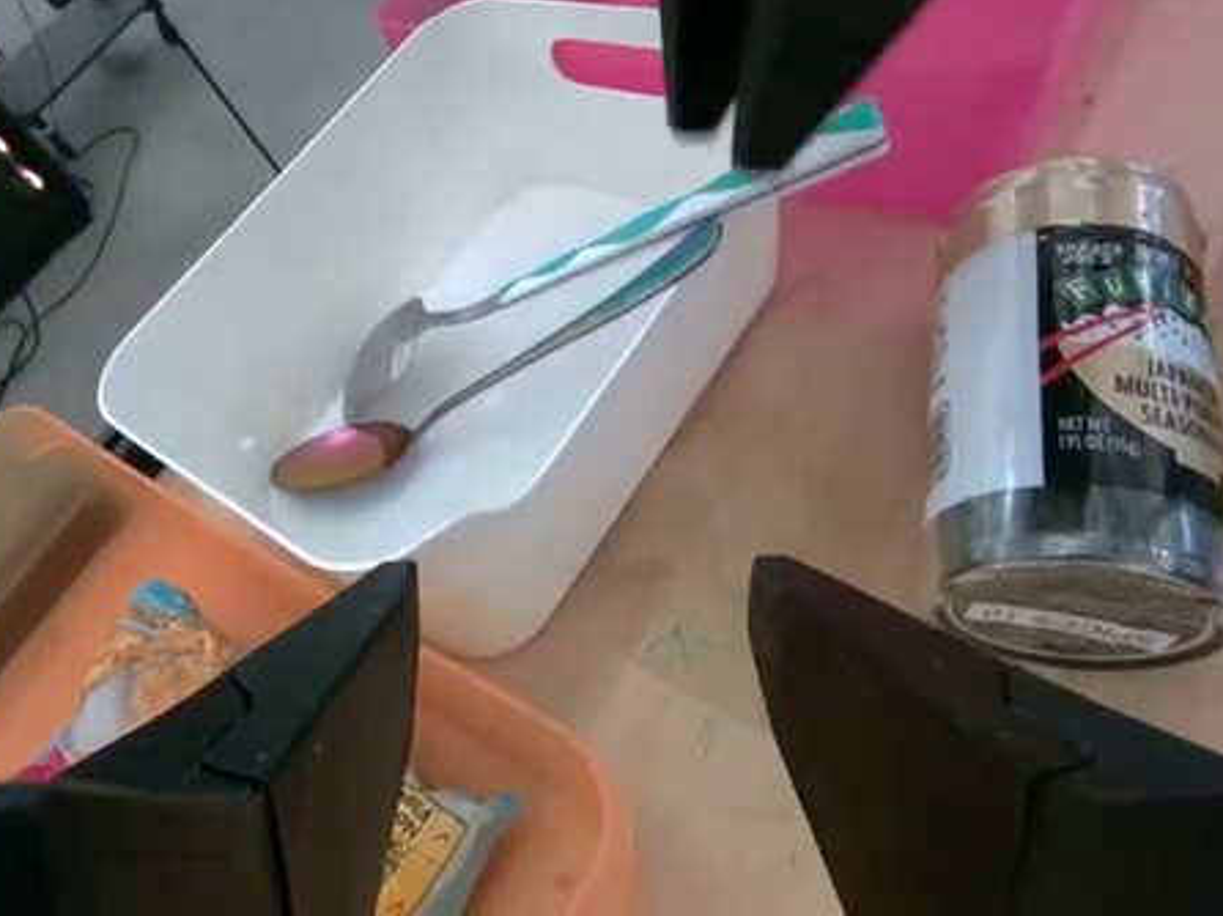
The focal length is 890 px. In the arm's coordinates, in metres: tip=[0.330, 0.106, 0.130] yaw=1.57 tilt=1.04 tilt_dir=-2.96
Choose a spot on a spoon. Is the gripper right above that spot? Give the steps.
Spoon: pixel (357, 451)
Where the gripper would land: (711, 848)
Gap right in the image ≈ -0.095 m
Gap up in the image ≈ 0.126 m
Image right, in the arm's axes = (cos(yaw), sin(yaw)) = (cos(1.57), sin(1.57)) = (0.001, 1.000)
Image up, in the arm's axes = (-sin(yaw), cos(yaw)) = (-1.000, 0.001)
Move = gap right × image right + gap up × image up = -0.095 × (0.001, 1.000) + 0.126 × (-1.000, 0.001) = (-0.126, -0.095) m
New position = tip + move = (0.330, 0.106) + (-0.126, -0.095) = (0.204, 0.011) m
Length of the move = √((-0.126)² + (-0.095)²) = 0.158 m
Lined up (within 0.02 m)? 0.158 ≥ 0.02, so no
